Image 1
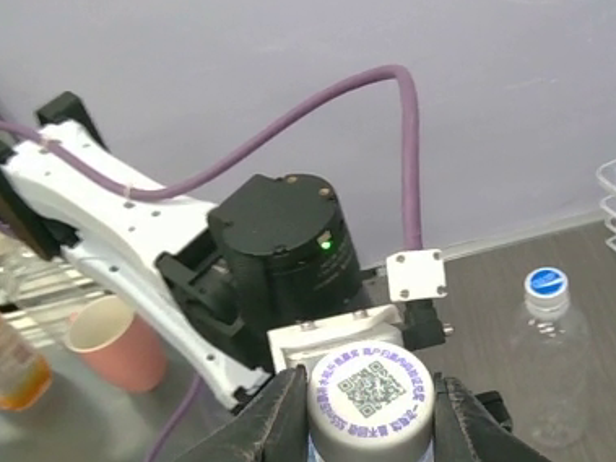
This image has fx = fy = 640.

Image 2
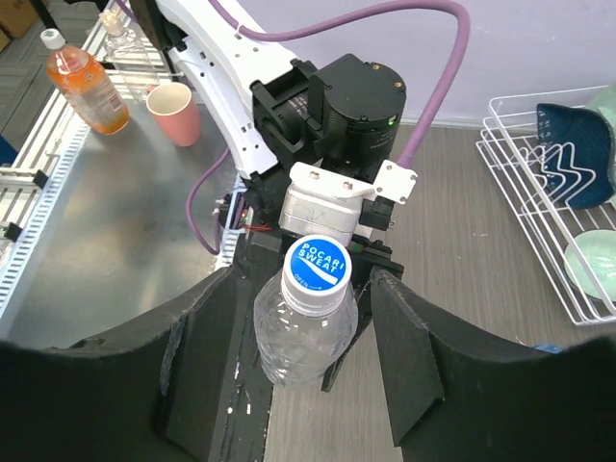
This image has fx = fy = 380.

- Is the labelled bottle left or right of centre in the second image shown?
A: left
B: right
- A
